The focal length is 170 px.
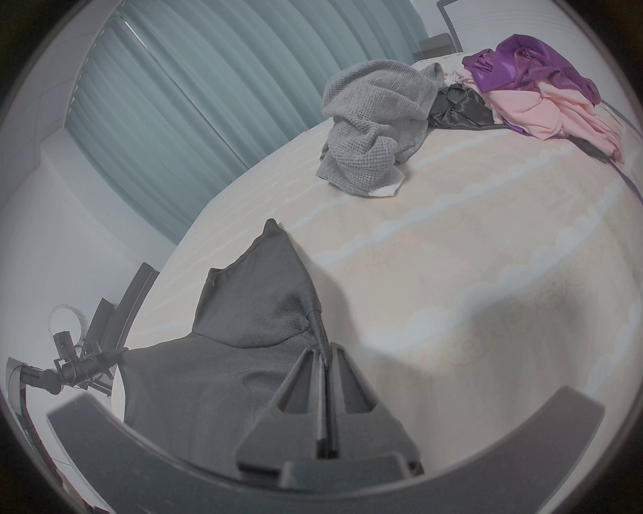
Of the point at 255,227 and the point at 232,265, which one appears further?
the point at 255,227

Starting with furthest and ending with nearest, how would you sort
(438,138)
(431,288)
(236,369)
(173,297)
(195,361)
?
(173,297), (438,138), (195,361), (236,369), (431,288)

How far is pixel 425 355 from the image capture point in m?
0.07

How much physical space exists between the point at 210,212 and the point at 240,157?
0.77 m

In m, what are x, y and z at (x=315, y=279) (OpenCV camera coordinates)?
(-0.005, 0.018, 0.139)

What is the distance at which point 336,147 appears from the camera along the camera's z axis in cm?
15.3

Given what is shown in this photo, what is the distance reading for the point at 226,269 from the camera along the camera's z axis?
21.7 cm

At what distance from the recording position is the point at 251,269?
188 millimetres

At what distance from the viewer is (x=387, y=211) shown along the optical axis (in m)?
0.14

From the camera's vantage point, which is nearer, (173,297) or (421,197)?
(421,197)

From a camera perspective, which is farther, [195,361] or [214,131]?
[214,131]

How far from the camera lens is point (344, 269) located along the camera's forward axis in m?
0.13

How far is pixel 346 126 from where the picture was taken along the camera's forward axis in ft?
0.51

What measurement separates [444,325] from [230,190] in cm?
95.9

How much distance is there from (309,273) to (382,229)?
70 mm

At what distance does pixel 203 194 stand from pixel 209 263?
5.329 feet

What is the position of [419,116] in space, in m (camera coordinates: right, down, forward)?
(0.129, -0.185, 0.171)

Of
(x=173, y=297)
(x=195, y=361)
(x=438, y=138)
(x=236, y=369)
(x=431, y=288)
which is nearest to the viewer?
(x=431, y=288)

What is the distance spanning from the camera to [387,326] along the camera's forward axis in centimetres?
9.0

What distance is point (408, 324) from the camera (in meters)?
0.09

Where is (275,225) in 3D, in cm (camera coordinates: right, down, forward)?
(-5.7, -4.0, 20.9)

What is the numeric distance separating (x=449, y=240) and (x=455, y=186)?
0.06 metres

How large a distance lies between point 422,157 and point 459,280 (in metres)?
0.16
